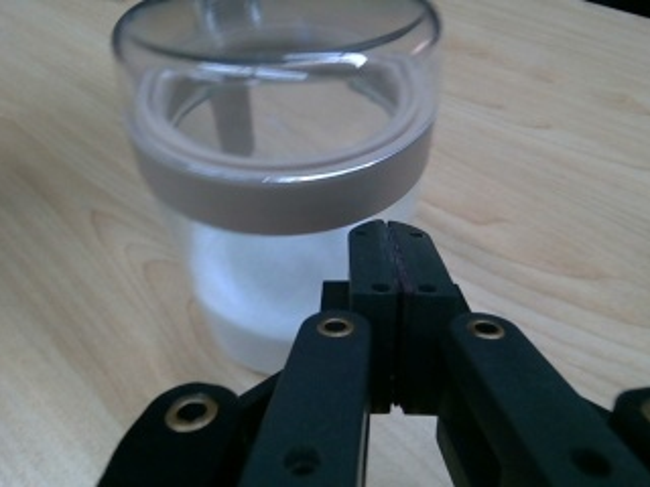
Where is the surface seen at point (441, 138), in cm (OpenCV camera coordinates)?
(6.9, -6.1, 25.6)

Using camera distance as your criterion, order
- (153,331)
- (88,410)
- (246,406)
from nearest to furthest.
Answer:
(246,406), (88,410), (153,331)

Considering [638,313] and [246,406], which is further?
[638,313]

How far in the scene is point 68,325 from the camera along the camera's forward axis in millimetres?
174

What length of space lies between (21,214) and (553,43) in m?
0.382

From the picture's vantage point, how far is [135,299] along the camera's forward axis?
181mm

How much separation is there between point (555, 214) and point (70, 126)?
273 millimetres

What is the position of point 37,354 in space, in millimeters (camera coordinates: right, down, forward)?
(-104, 40, 166)

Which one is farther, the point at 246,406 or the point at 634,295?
the point at 634,295

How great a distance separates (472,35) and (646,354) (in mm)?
286

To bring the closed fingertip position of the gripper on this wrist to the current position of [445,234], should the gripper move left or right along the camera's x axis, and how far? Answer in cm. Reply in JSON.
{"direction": "right", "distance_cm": 4.2}

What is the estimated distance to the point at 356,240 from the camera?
10.4 cm

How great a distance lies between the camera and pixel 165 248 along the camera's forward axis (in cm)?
20.0

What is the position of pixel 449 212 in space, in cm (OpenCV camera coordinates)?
(6.2, -1.6, 21.5)

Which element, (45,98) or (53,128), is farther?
(45,98)

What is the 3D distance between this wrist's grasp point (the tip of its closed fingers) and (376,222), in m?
0.016

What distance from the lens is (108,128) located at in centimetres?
26.3

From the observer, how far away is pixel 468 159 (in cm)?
24.3

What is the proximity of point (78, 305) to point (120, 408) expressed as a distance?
5.1cm

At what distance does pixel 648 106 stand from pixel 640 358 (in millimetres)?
206

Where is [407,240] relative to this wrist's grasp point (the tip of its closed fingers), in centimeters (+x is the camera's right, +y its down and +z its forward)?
(0.5, -0.7, -0.7)

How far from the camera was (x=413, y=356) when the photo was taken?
8.0cm

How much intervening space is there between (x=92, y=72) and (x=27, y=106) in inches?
1.97

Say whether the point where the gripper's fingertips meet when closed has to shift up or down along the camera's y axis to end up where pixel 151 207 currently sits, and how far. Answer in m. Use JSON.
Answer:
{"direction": "up", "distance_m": 0.024}

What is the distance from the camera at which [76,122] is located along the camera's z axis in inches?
10.47

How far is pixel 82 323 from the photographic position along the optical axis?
0.174m

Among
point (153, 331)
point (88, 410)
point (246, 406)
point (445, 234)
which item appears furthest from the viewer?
point (445, 234)
